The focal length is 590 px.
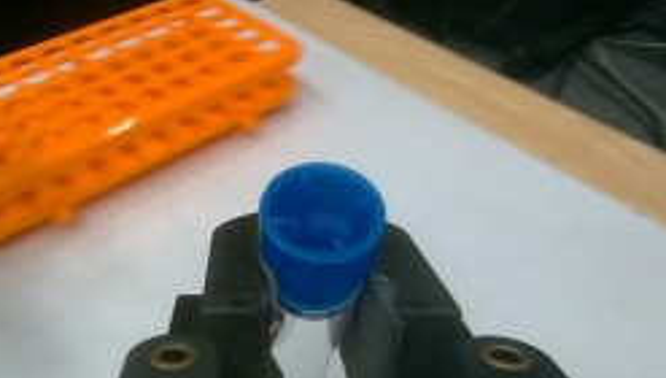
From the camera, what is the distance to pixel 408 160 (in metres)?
0.39

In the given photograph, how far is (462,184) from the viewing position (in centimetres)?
37.3

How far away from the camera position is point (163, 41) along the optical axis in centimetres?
39.3

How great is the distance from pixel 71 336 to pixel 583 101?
156.8 cm

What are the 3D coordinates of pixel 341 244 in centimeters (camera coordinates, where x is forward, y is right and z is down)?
(8.5, 0.1, 0.8)

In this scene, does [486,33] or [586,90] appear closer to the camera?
[486,33]

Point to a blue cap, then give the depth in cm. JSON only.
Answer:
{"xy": [322, 236], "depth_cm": 8.5}

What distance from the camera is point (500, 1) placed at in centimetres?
149.0

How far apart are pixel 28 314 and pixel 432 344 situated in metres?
0.27

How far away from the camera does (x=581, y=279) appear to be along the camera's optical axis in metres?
0.32

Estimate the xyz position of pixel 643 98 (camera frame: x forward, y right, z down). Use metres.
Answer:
(1.635, 0.777, -0.224)

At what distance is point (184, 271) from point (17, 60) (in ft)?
0.63

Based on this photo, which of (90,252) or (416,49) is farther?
(416,49)

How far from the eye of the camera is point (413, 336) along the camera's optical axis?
0.240ft

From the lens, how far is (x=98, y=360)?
261mm

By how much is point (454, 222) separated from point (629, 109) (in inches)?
56.34

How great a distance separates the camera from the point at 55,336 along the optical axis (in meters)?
0.27

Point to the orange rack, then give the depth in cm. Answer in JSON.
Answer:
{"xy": [109, 101], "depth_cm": 33.8}

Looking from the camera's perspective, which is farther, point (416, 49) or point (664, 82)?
point (664, 82)
